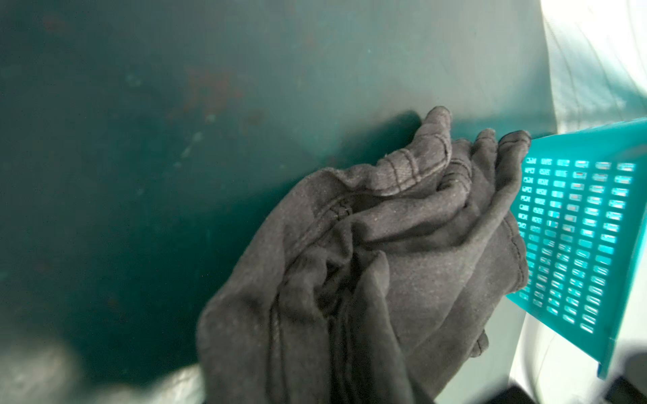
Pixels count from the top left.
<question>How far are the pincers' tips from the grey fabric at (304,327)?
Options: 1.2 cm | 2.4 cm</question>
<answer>2.4 cm</answer>
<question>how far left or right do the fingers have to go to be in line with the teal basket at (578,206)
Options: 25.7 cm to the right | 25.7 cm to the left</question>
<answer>25.7 cm to the right</answer>
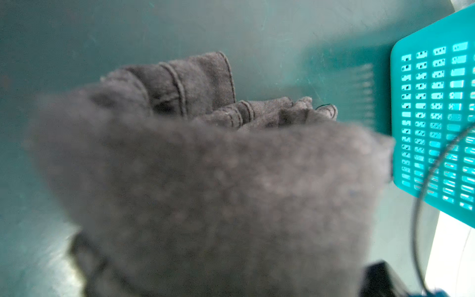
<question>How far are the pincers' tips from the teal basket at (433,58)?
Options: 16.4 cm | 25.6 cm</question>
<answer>25.6 cm</answer>
